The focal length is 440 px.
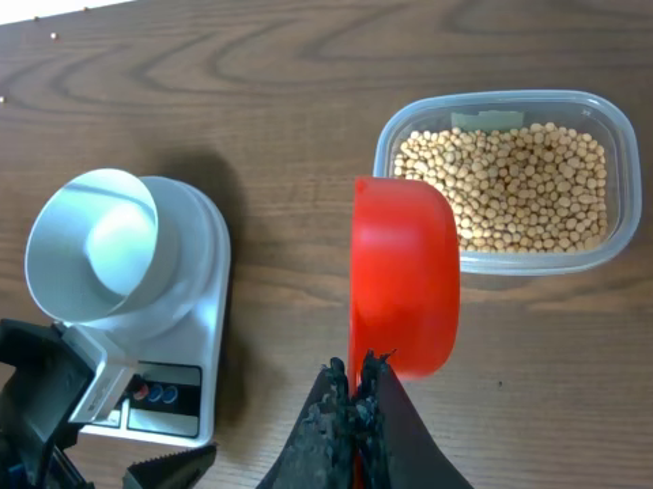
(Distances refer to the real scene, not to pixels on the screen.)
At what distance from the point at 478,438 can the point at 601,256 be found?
0.493 ft

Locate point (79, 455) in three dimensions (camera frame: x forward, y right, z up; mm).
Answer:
(388, -214, -183)

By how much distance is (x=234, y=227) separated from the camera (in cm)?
40.2

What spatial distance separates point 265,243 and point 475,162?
187 mm

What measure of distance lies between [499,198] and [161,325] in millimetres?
275

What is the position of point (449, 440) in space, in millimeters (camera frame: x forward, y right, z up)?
(309, 87, -139)

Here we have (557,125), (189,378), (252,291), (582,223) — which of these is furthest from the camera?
(252,291)

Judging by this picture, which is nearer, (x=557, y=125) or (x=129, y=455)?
(x=557, y=125)

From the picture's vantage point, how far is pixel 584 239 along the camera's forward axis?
26.8 cm

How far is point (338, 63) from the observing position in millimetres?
416

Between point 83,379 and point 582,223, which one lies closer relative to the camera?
point 83,379

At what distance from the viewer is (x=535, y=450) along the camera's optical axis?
0.961 feet

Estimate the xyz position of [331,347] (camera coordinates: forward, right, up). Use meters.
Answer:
(0.350, 0.004, -0.081)

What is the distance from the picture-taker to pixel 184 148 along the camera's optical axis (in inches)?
17.38

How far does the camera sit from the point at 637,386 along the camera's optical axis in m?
0.285

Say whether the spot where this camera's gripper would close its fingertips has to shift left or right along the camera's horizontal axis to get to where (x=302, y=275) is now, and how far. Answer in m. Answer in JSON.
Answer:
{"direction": "left", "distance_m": 0.023}

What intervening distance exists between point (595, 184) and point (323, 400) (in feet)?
0.883

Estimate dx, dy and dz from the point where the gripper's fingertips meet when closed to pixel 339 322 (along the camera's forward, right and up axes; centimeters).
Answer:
(25.8, 0.7, -2.8)

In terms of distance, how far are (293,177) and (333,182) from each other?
0.128 ft

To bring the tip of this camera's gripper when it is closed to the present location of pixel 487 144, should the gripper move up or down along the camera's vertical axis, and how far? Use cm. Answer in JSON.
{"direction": "up", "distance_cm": 10.5}

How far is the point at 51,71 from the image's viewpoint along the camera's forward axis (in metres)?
0.526

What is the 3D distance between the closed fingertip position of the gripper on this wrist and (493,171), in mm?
247

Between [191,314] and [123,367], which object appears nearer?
[123,367]

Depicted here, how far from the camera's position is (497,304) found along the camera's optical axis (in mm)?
323

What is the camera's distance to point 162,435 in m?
0.356

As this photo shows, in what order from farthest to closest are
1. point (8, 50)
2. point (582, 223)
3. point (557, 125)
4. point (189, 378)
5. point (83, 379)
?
point (8, 50) > point (189, 378) > point (557, 125) > point (582, 223) > point (83, 379)

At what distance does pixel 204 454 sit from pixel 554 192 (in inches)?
11.53
